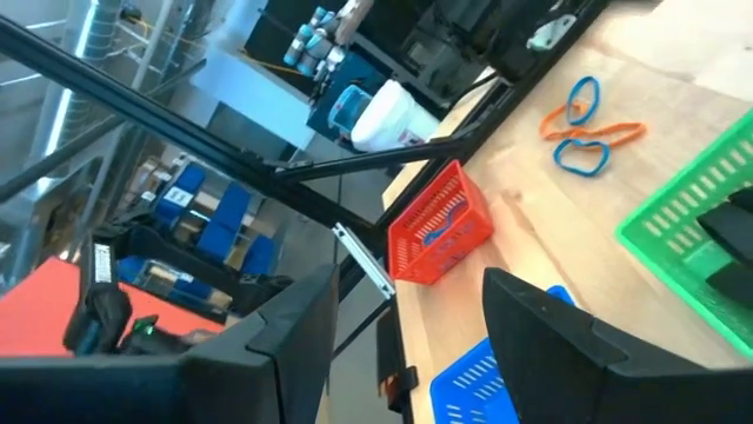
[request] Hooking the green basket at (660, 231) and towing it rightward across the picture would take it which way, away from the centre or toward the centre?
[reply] Away from the centre.
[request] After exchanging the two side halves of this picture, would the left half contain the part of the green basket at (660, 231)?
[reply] Yes.
